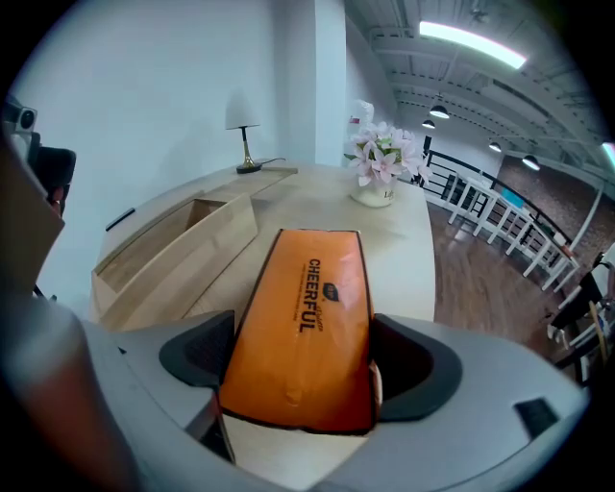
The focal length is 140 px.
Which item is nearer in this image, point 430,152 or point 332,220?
point 332,220

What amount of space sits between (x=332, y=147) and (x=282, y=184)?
3.322 feet

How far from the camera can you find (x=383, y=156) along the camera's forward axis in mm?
241

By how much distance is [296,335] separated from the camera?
7.7cm

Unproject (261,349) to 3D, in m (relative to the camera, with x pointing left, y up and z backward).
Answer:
(0.026, -0.061, -0.070)

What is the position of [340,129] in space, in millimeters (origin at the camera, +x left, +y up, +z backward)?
(-316, 1084, -1151)

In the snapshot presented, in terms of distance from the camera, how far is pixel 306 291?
0.10m

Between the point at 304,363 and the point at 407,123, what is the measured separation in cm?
585.6

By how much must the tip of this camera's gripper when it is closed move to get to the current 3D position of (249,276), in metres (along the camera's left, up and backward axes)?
(0.071, 0.009, -0.078)

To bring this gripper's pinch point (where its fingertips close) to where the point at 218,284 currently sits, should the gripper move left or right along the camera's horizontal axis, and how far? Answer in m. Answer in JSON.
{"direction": "left", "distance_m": 0.111}

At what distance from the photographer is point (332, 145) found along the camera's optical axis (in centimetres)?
116.4

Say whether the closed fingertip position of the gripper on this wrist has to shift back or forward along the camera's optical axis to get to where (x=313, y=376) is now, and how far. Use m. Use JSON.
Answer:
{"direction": "back", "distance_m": 0.047}

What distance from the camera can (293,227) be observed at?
27.3 cm

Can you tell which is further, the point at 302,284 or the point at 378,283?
the point at 378,283

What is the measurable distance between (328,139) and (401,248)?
1222 mm

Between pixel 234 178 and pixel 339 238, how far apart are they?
62.1cm

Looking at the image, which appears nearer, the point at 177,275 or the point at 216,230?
the point at 177,275

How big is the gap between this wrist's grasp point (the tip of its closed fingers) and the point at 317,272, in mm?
35

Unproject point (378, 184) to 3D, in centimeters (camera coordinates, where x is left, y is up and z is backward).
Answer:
(-14.8, 12.4, -27.4)

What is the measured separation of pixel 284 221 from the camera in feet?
0.95

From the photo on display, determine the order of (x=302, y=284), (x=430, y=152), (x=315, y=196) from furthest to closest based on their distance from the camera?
(x=430, y=152)
(x=315, y=196)
(x=302, y=284)

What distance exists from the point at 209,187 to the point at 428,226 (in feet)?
2.39

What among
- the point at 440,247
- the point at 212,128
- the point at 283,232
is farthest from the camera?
the point at 440,247

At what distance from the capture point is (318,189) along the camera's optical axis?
0.42 m

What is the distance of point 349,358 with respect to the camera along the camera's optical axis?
6.7 cm

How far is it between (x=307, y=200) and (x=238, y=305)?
0.955ft

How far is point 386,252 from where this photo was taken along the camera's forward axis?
223 mm
